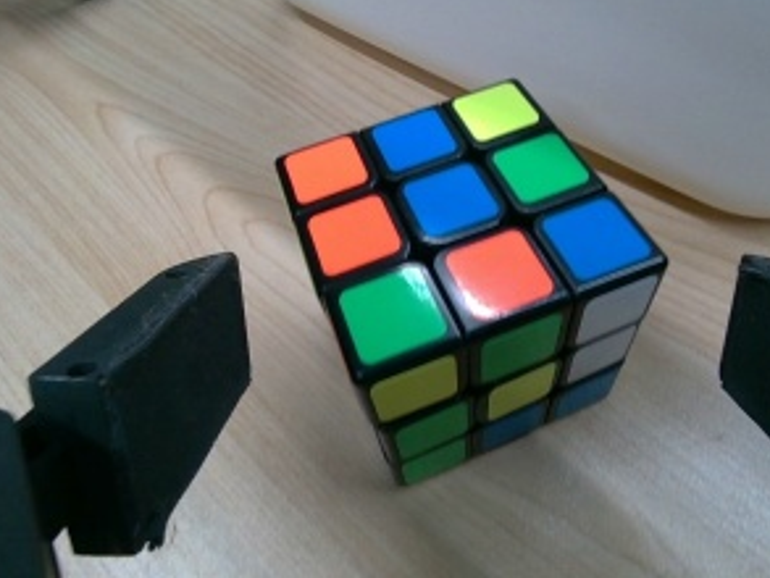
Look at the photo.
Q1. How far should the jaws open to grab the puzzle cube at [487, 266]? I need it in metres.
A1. 0.054

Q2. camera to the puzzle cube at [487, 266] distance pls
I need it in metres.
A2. 0.096

